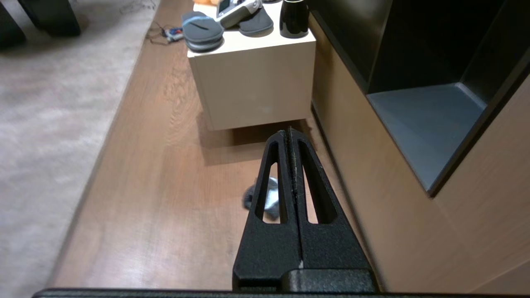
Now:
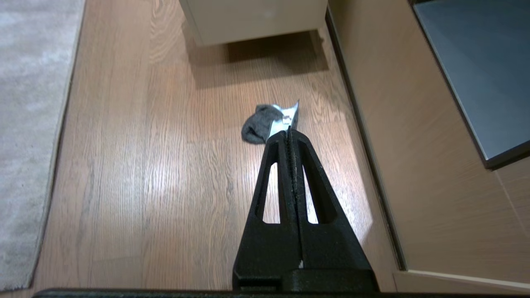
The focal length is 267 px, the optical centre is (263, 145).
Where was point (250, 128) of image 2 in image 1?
[249, 196]
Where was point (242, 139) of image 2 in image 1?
[243, 207]
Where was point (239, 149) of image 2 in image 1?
[239, 215]
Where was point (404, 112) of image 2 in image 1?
[374, 173]
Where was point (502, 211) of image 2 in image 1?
[447, 230]
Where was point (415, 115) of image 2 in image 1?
[381, 172]
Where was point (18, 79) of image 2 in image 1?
[54, 157]
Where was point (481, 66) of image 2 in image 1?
[419, 132]
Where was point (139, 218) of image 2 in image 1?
[140, 279]
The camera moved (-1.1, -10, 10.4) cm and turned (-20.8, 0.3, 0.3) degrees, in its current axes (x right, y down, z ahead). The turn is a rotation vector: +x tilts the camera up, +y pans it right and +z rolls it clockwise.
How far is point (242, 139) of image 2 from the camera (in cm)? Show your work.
Match in image 1: (243, 207)
Lens distortion: small
Without the rotation = (243, 207) rotated by (20.8, -0.3, -0.3) degrees = (242, 109)
Shift in y = 109 - 139 = -30 px
Pixels from centre = 109 - 145 = -36 px
Depth = (focal length * move down - pixels from centre * move ahead) / shift = (267 * (-10) - (-36) * 10.4) / (-30) = (-2670 - (-374.4)) / (-30) = -2295.6 / (-30) = 76.5 cm
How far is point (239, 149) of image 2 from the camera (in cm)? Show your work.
Match in image 1: (239, 215)
Lens distortion: small
Without the rotation = (239, 215) rotated by (20.8, -0.3, -0.3) degrees = (238, 117)
Shift in y = 117 - 149 = -32 px
Pixels from centre = 117 - 145 = -28 px
Depth = (focal length * move down - pixels from centre * move ahead) / shift = (267 * (-10) - (-28) * 10.4) / (-32) = (-2670 - (-291.2)) / (-32) = -2378.8 / (-32) = 74.3 cm
